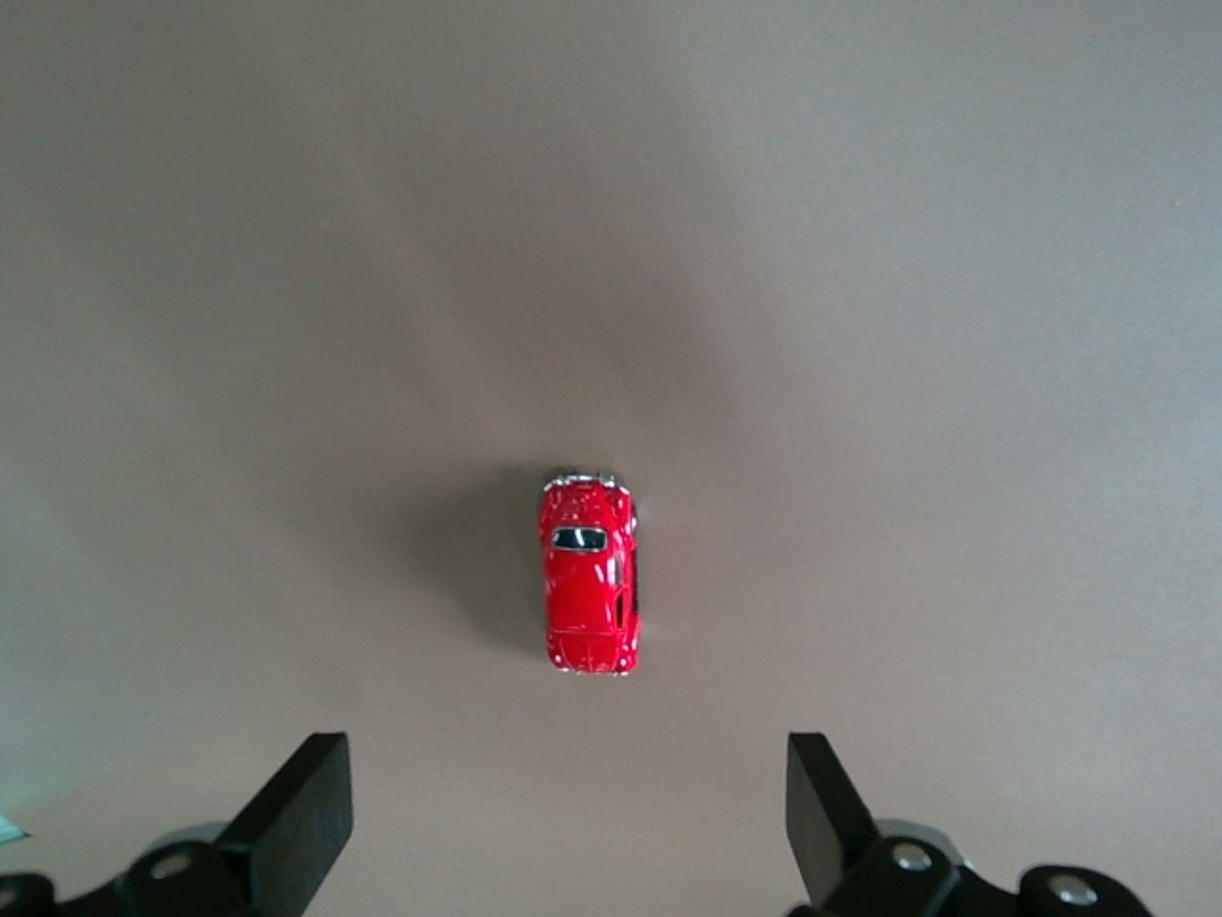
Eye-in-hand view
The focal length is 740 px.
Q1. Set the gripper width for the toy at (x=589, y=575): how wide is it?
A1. about 4.5 centimeters

